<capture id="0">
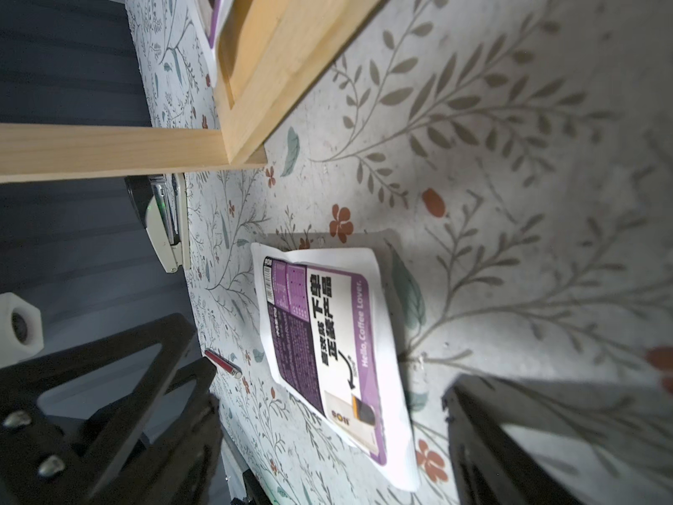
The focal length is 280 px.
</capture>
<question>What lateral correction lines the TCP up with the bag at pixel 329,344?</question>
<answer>Left by 0.005m.</answer>
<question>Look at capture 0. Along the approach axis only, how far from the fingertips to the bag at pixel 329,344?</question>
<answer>~0.041m.</answer>
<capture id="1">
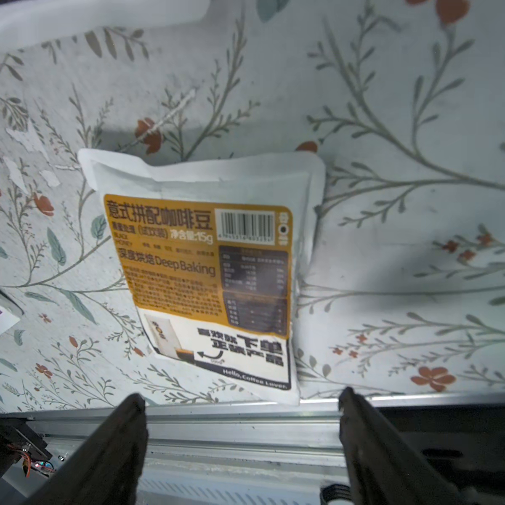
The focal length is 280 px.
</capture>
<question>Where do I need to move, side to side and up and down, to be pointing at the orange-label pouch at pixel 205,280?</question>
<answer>Left by 0.020m, then up by 0.018m.</answer>
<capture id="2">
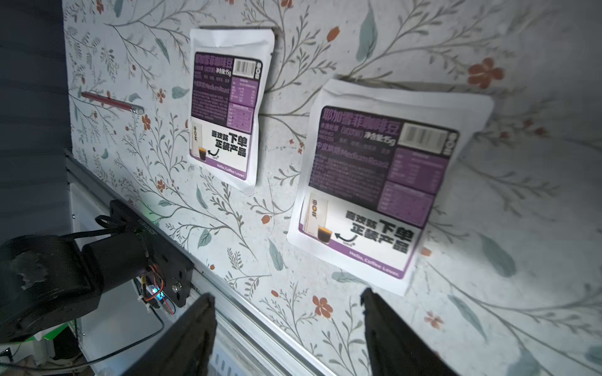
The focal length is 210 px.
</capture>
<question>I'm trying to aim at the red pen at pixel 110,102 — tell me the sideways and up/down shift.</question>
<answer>Left by 0.260m, then up by 0.051m.</answer>
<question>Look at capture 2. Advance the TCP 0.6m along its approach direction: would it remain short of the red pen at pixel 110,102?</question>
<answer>No.</answer>
